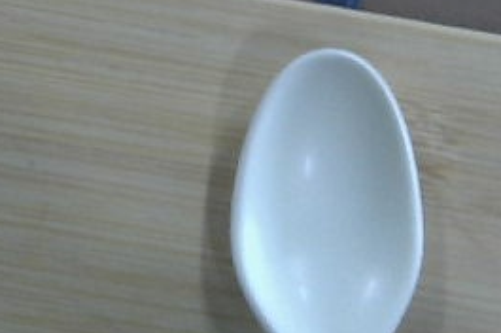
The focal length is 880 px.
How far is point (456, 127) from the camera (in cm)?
16.8
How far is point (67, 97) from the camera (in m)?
0.17
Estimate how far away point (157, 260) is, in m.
0.16
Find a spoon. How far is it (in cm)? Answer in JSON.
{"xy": [326, 205], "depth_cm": 15.7}
